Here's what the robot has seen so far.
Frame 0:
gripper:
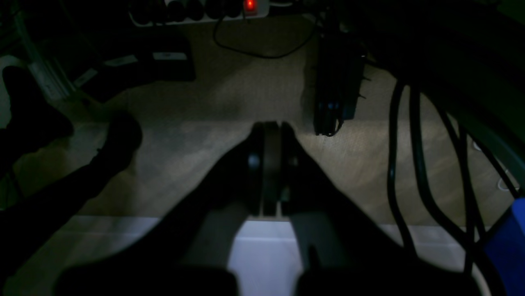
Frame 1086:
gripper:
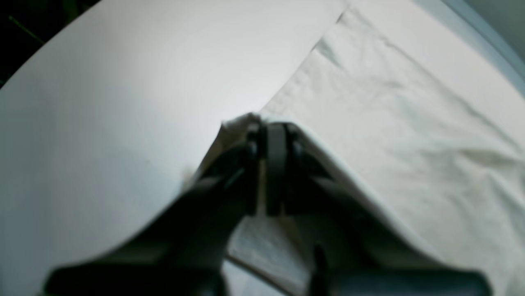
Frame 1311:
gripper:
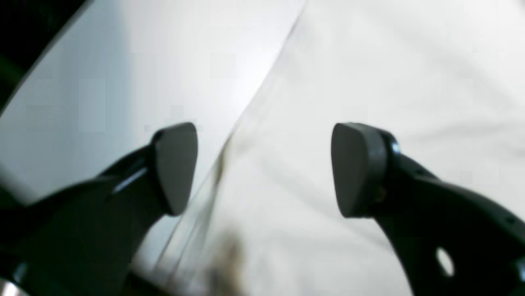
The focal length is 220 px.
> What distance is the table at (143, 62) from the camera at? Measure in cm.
23.0 cm
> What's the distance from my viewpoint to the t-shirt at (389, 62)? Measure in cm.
27.9 cm
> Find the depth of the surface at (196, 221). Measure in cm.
21.3 cm
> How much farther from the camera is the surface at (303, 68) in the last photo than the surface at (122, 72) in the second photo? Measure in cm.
4.7 cm
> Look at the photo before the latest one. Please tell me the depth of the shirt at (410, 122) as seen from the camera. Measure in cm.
27.2 cm
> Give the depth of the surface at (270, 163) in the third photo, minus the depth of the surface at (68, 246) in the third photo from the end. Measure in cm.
-73.6 cm
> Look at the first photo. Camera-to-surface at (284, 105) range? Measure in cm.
70.6 cm
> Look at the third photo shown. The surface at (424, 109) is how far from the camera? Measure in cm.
27.6 cm
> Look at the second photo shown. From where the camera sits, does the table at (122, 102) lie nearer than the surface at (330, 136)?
Yes
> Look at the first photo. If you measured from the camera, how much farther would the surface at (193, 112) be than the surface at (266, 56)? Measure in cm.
12.2 cm
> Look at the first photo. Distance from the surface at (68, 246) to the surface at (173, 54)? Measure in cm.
99.7 cm
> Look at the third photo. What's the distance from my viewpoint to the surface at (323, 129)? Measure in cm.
25.0 cm
